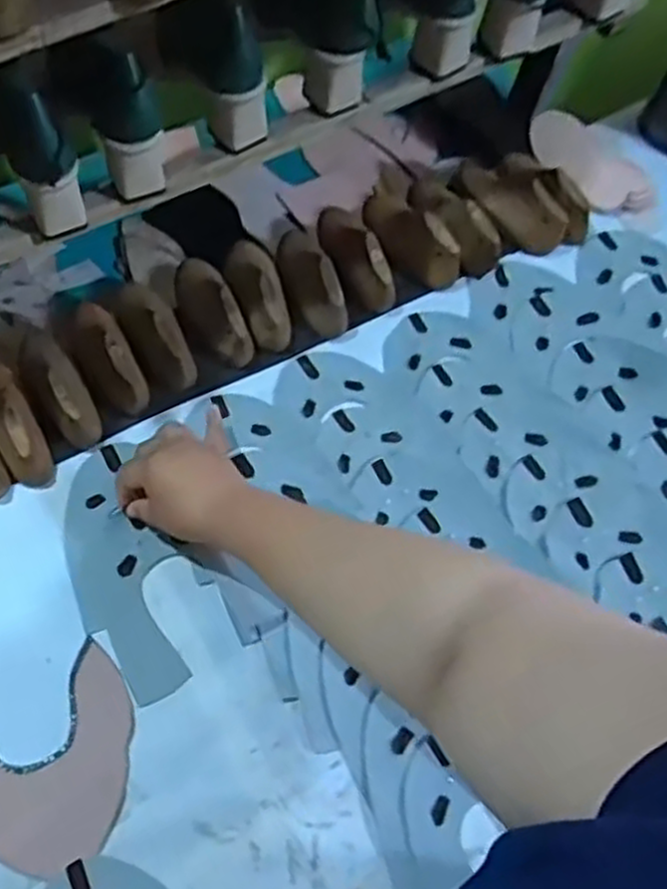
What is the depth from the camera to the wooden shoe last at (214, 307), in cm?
78.4
